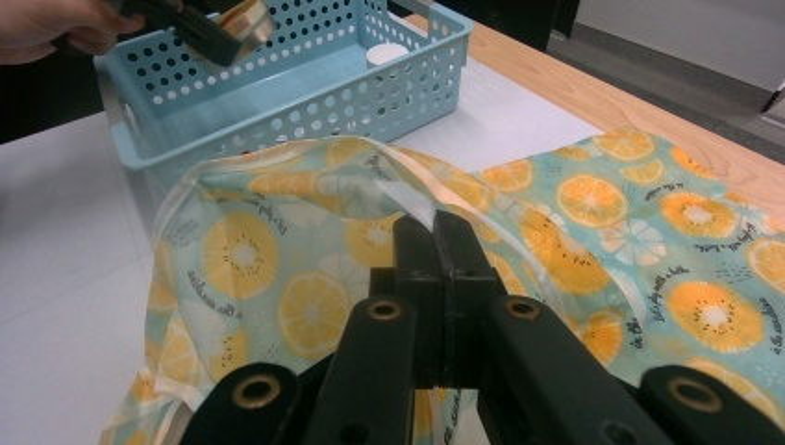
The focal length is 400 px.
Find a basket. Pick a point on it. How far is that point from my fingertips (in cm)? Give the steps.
Where the fingertips would meet: pixel (423, 245), depth ≈ 11.2 cm
Basket: pixel (195, 112), depth ≈ 43.8 cm
Forward = object depth - fingertip depth = 43.8 - 11.2 = 32.6 cm
Right of the fingertips ≈ -22.3 cm
Down from the fingertips ≈ -12.6 cm
Distance = sqrt(forward^2 + right^2 + down^2) = sqrt(32.6^2 + (-22.3)^2 + (-12.6)^2) = 41.5 cm
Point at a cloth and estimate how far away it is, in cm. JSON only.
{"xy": [619, 236], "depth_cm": 28.4}
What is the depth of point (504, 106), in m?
0.399
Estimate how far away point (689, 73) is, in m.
1.405
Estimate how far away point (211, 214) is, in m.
0.166
